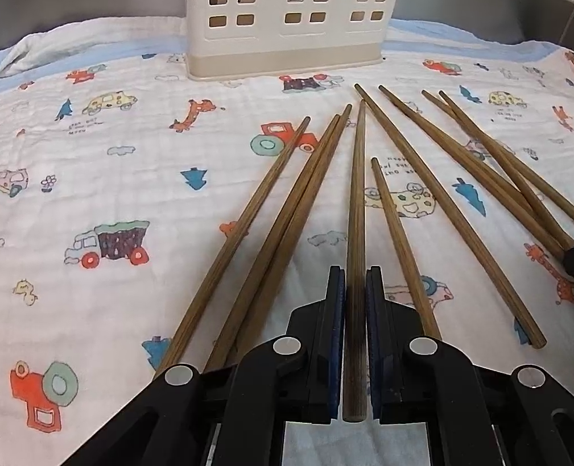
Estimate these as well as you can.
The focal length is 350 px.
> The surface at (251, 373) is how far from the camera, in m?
0.077 meters
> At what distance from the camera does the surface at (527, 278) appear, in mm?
172 millimeters
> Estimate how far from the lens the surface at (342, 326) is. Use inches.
3.9 inches
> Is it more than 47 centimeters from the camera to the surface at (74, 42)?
no
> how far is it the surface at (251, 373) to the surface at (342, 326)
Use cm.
3.3 centimeters
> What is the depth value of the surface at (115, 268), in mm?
168 millimeters
